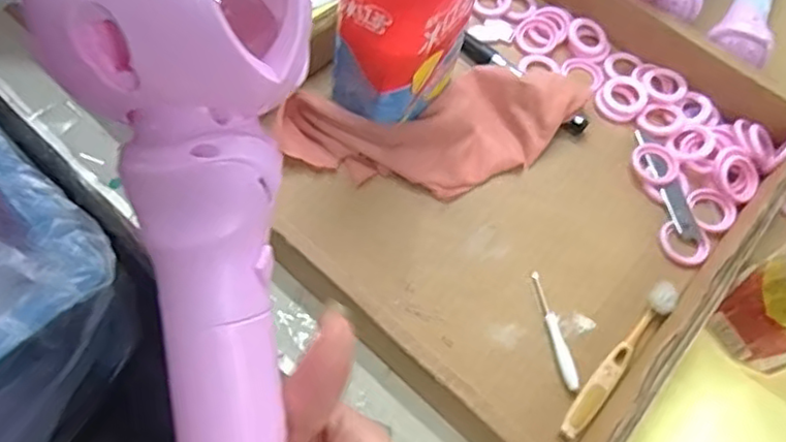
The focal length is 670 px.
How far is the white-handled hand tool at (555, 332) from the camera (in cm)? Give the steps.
Edge pixels: (534, 271), (575, 393)
True span parallel to the image plane ≈ 9.0 cm
Span in pixels = sqrt((575 - 534)^2 + (393 - 271)^2) = 129 px
Distance = focal length * true span / span in pixels = 670 * 9.0 / 129 = 46.7 cm
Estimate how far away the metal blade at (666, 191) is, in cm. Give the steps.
Edge pixels: (641, 131), (693, 244)
True span parallel to the image plane ≈ 9.9 cm
Span in pixels = sqrt((693 - 641)^2 + (244 - 131)^2) = 124 px
Distance = focal length * true span / span in pixels = 670 * 9.9 / 124 = 53.5 cm
